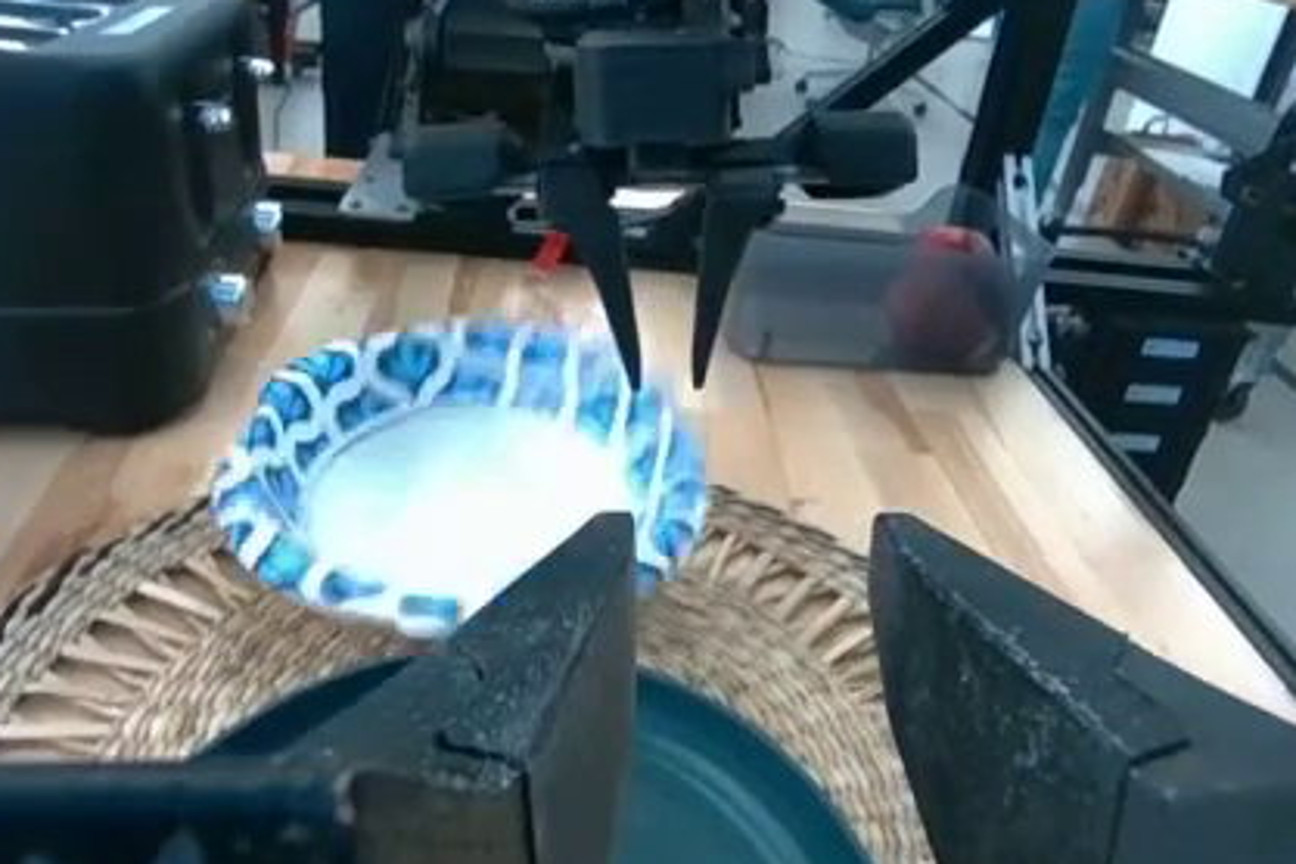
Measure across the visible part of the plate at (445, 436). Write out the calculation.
Actual size ~ 17.4 cm
Edges: (219, 523), (689, 429)
Size in pixels = sqrt((689 - 219)**2 + (523 - 429)**2) = 479 px
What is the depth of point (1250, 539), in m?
2.08
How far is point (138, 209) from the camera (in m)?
0.42
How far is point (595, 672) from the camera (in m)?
0.08
